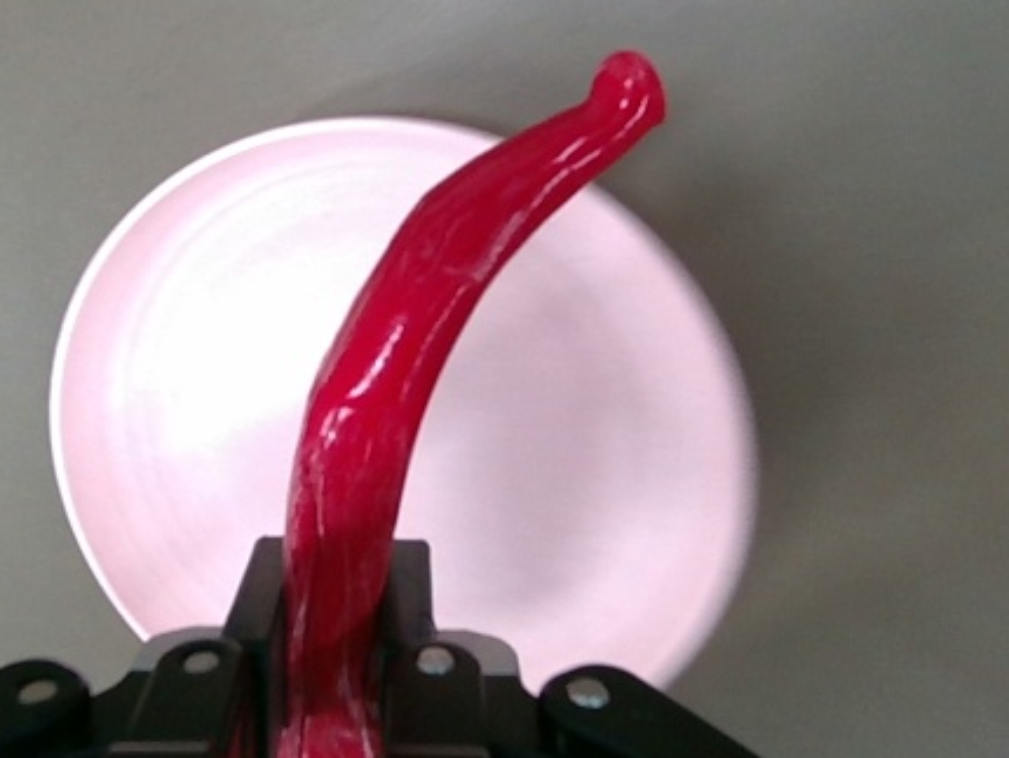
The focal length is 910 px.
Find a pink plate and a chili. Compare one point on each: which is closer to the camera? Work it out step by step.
Pink plate: pixel (144, 381), depth ≈ 27.7 cm
Chili: pixel (414, 357), depth ≈ 13.9 cm
Comparison: 13.9 < 27.7
Closer to the camera: chili
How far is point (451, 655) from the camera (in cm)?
11.9
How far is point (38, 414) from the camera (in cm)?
29.9
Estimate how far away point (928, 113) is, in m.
0.227
